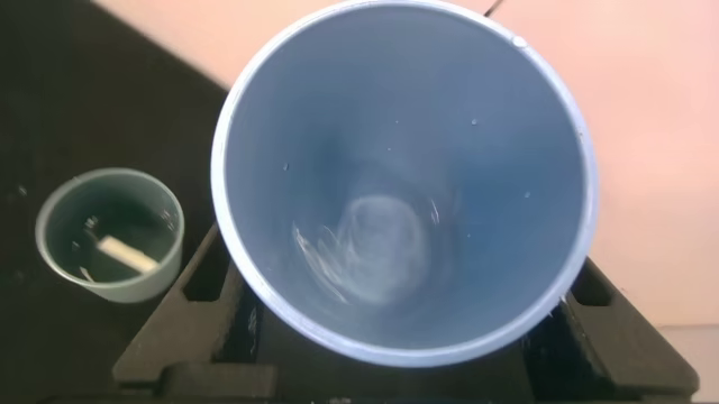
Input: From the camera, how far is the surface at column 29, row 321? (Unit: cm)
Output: 25.6 centimetres
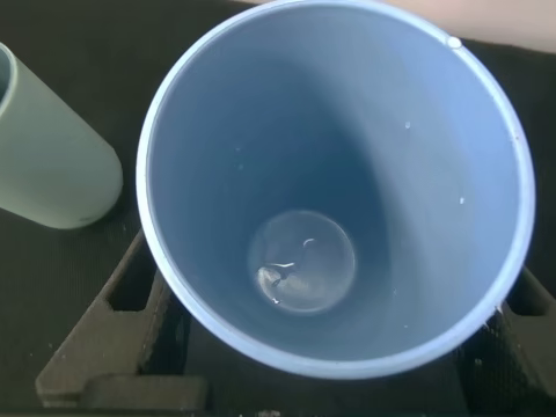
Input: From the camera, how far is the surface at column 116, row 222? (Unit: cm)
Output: 25.0 centimetres
